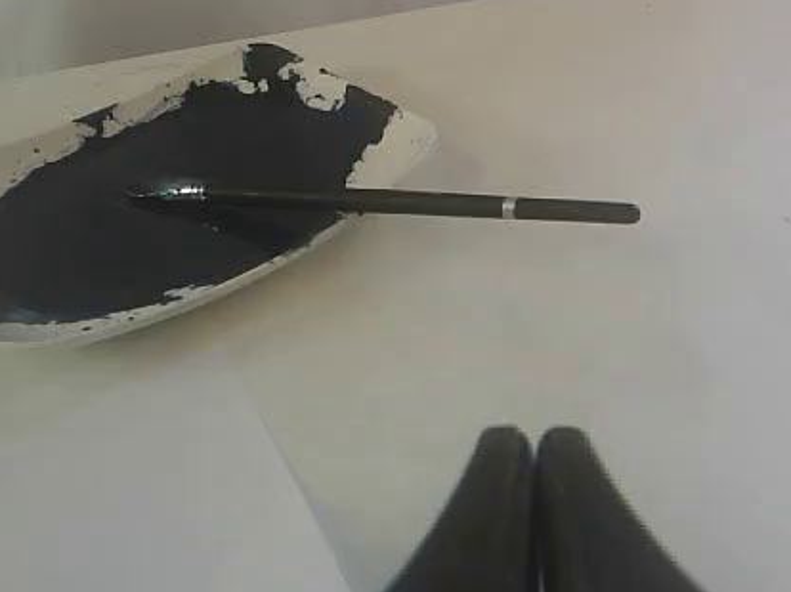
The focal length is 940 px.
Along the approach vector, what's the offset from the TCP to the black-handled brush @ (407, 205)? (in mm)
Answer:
Around 312 millimetres forward.
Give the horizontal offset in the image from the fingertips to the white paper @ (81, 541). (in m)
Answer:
0.154 metres left, roughly.
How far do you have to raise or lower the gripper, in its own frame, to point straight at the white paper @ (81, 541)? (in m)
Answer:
The gripper's vertical error to the white paper @ (81, 541), expressed in its own frame, is 0.142 metres down.
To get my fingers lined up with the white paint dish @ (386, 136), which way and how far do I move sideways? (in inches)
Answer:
Roughly 2.8 inches left.
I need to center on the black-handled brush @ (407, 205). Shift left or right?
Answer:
From what I can see, left.
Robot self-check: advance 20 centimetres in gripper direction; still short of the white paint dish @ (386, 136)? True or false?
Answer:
true
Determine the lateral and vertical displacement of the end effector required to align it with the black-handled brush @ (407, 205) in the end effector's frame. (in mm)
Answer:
It's 48 millimetres left and 58 millimetres down in the gripper's frame.
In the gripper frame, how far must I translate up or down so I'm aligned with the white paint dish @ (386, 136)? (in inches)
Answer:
The up/down move of the end effector in its own frame that lines it up with the white paint dish @ (386, 136) is 2.1 inches down.
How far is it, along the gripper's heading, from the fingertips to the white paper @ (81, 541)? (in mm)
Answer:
That'd be 182 millimetres.
